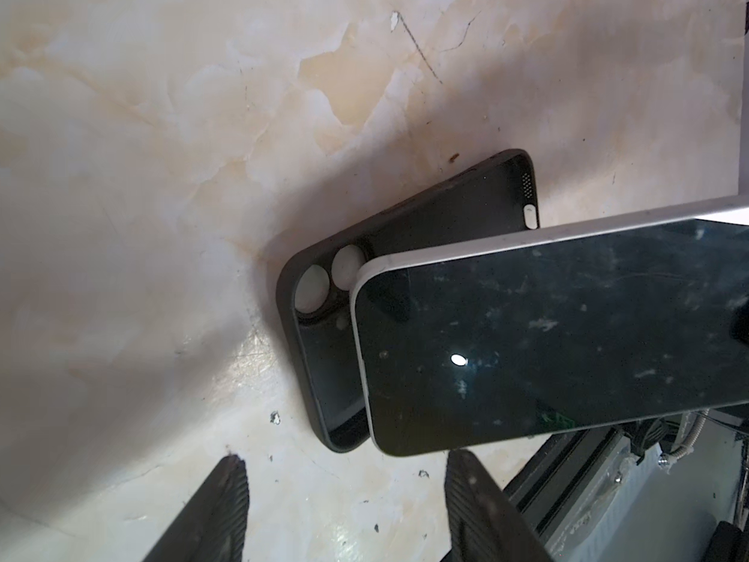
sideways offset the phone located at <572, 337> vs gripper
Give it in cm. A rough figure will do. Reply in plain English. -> Centering the tool tip on the phone located at <572, 337> calls for a sideways translation of 7cm to the right.
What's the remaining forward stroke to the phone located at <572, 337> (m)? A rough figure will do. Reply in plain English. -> The approach-axis offset between the TCP and the phone located at <572, 337> is 0.04m.
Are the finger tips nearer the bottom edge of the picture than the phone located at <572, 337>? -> Yes.
